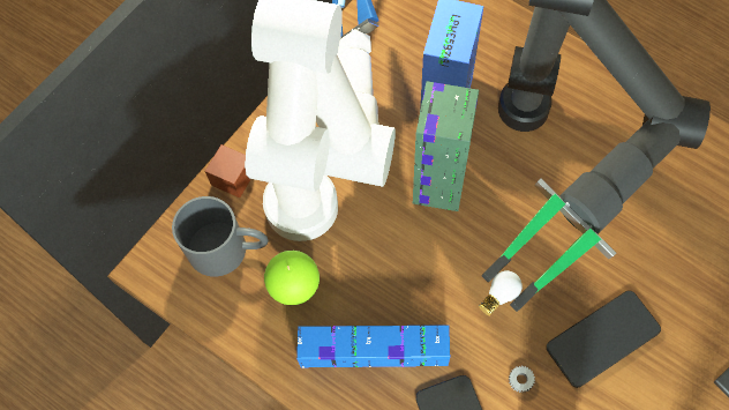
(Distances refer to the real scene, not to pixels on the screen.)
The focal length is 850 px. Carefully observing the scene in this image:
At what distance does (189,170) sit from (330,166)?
567 millimetres

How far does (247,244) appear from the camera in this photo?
3.752ft

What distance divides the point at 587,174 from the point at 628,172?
44mm

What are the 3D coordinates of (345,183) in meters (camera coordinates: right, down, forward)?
(-0.027, -0.031, 1.204)

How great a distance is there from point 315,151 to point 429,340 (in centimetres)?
27.6

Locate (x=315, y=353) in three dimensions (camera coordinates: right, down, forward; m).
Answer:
(-0.061, 0.185, 1.053)

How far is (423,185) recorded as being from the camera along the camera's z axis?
3.691 feet

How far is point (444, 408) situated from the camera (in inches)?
41.79

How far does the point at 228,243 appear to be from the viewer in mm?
1086

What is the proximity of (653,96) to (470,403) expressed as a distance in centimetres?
43.9

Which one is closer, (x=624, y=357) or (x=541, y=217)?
(x=541, y=217)

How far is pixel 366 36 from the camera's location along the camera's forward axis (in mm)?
1148

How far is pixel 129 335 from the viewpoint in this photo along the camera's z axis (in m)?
1.891

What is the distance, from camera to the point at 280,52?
3.099 feet

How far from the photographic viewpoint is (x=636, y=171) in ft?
3.032
